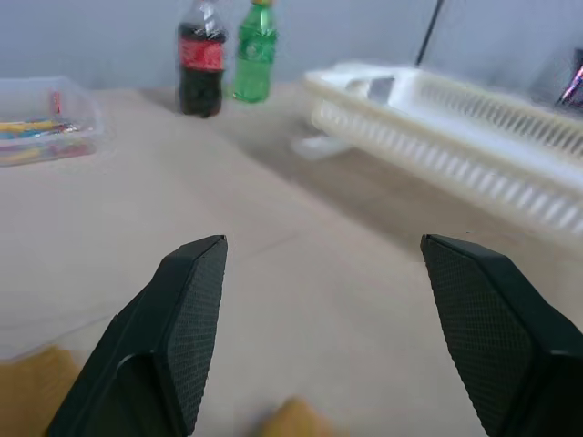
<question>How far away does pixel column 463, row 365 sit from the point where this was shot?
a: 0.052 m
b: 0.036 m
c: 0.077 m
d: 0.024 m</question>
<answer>c</answer>
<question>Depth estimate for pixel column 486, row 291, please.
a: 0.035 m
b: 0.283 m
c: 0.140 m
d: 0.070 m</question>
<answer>d</answer>
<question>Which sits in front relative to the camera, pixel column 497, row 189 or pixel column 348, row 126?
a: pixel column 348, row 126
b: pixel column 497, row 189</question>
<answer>b</answer>
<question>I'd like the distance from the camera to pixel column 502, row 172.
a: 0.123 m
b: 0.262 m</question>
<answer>b</answer>
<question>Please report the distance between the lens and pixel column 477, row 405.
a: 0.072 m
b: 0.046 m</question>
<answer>a</answer>
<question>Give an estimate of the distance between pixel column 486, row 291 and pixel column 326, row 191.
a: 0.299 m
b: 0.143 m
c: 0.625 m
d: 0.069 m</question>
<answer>a</answer>
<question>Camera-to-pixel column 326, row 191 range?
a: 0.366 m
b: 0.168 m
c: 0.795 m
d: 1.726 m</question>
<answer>a</answer>
